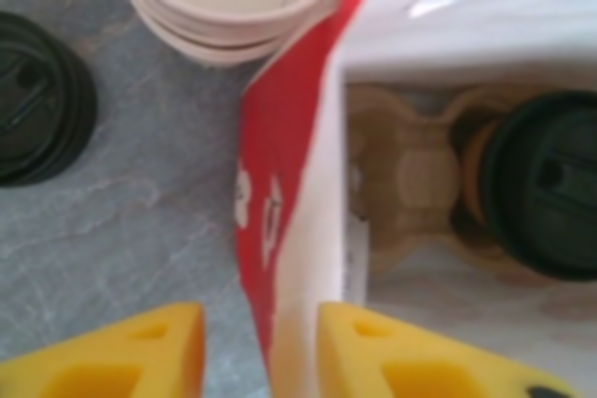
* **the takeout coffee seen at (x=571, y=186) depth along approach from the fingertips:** 0.134 meters.
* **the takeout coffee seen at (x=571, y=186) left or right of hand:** Right.
